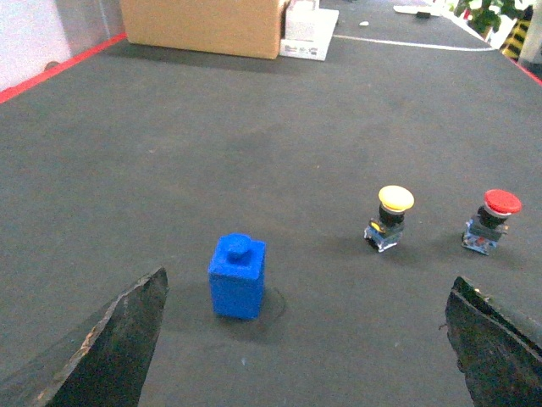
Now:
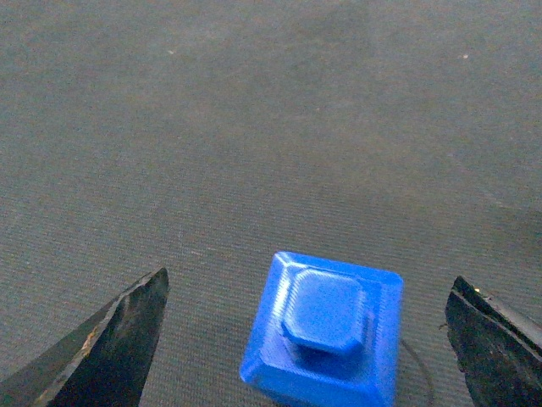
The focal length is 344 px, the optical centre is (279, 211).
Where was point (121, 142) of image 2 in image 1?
[125, 201]
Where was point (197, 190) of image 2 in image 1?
[174, 227]
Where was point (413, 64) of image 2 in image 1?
[291, 169]
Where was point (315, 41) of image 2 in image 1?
[239, 152]
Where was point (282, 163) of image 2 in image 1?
[220, 215]
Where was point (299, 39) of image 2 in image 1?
[230, 150]
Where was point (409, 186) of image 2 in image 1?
[283, 227]
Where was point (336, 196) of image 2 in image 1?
[248, 230]
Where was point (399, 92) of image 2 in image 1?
[283, 183]
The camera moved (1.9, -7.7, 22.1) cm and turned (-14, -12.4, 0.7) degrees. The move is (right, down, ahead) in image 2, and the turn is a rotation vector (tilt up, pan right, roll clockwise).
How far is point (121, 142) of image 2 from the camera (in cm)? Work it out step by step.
In image 1: (125, 201)
Lens distortion: small
Corrected for the turn = (125, 201) rotated by (14, 12.4, -0.7) degrees = (204, 119)
Parallax in x = 204 - 121 = 83 px
Pixels from centre = 204 - 279 = -75 px
Depth = (focal length * move right - pixels from centre * move ahead) / parallax = (344 * 1.9 - (-75) * 22.1) / 83 = (653.6 - (-1657.5)) / 83 = 2311.1 / 83 = 27.8 cm
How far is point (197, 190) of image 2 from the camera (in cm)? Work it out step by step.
In image 1: (174, 227)
Lens distortion: small
Corrected for the turn = (174, 227) rotated by (14, 12.4, -0.7) degrees = (250, 144)
Parallax in x = 250 - 197 = 53 px
Pixels from centre = 250 - 279 = -29 px
Depth = (focal length * move right - pixels from centre * move ahead) / parallax = (344 * 1.9 - (-29) * 22.1) / 53 = (653.6 - (-640.9)) / 53 = 1294.5 / 53 = 24.4 cm
